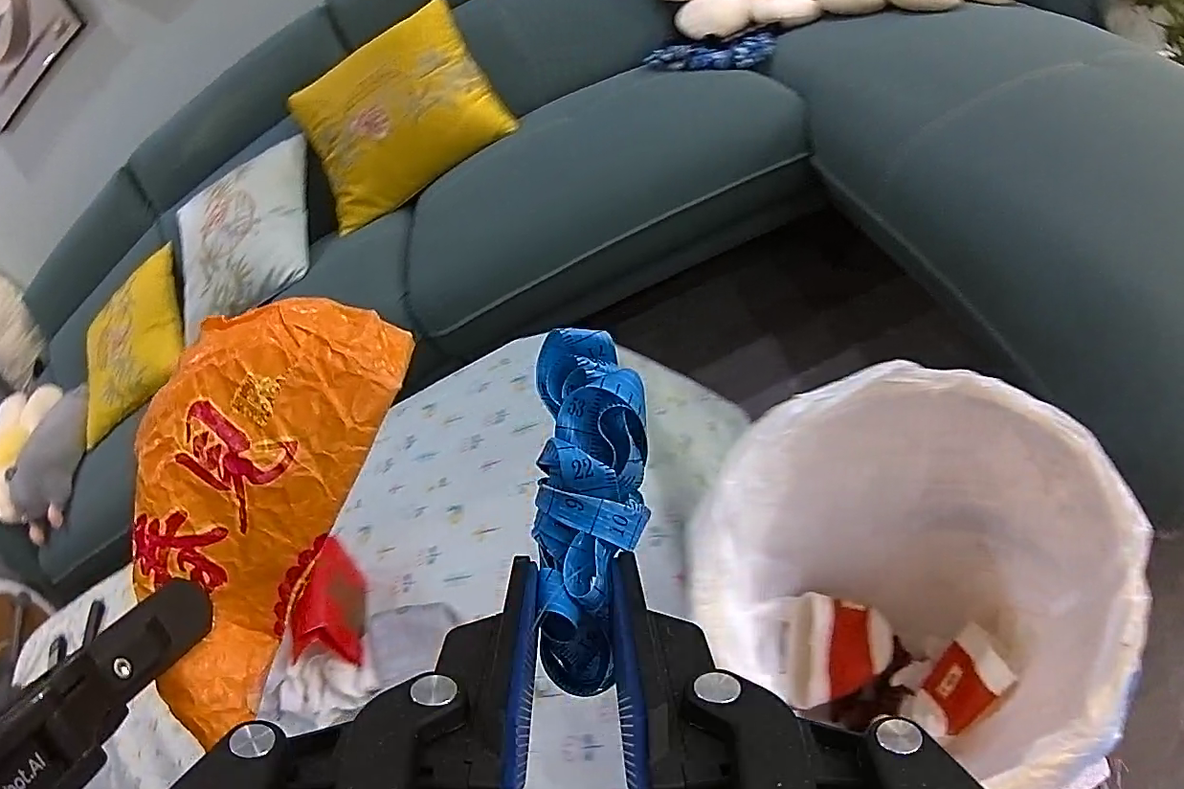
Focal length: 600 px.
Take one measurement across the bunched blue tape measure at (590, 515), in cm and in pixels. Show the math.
Physical size ≈ 8.2 cm
Edges: (587, 696), (594, 331)
Size in the image = √((594 - 587)² + (696 - 331)²) = 365 px
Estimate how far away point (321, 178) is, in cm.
118.6
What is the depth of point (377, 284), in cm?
95.5
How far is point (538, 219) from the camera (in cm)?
85.9
